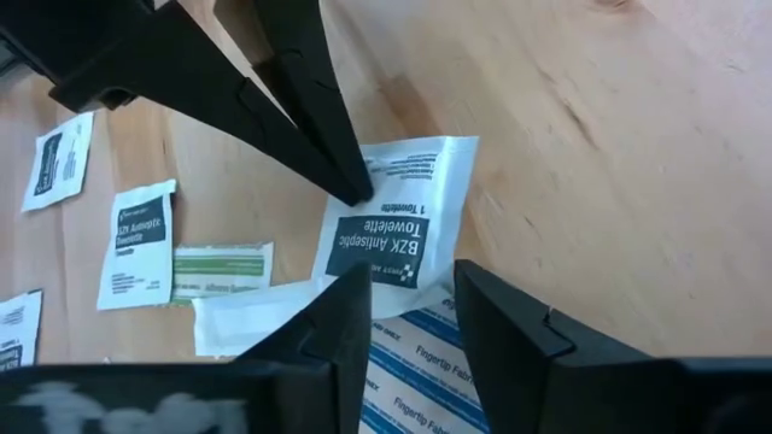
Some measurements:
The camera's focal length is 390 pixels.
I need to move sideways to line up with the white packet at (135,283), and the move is 11.9 centimeters to the left.
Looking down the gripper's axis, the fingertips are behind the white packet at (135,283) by 5.2 centimeters.
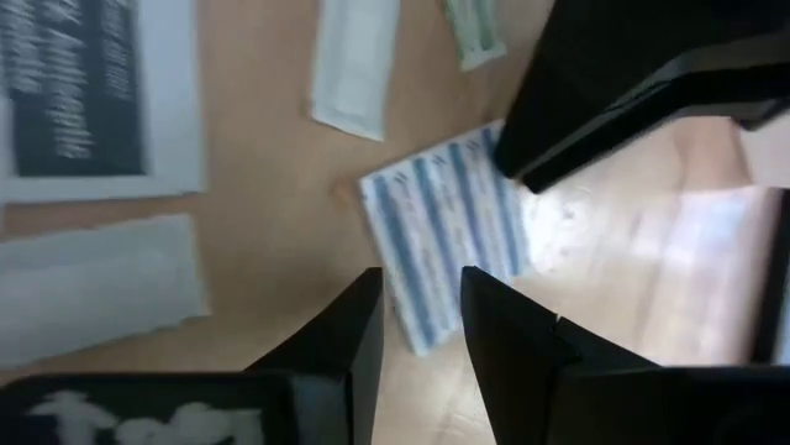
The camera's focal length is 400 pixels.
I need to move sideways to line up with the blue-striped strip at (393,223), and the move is 1.1 centimeters to the left.
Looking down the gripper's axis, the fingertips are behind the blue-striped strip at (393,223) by 1.4 centimeters.
